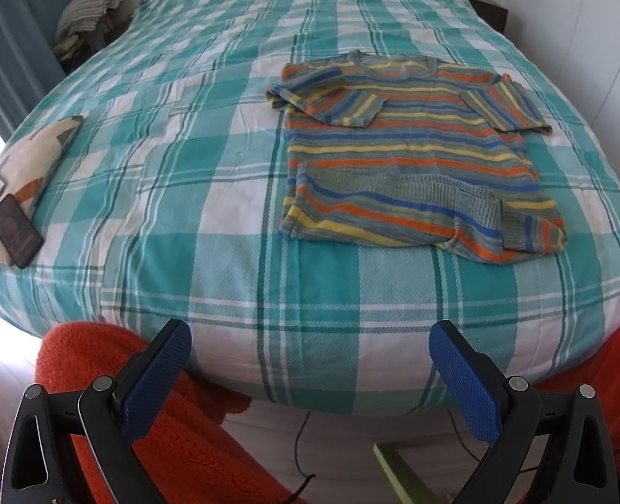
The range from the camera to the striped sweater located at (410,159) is 337 millimetres.
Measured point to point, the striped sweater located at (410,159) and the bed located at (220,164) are 254 millimetres apart.
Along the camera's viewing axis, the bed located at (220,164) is 370 millimetres out.
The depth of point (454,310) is 262 millimetres.
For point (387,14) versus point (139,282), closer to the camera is point (139,282).
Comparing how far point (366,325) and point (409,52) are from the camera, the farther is point (409,52).
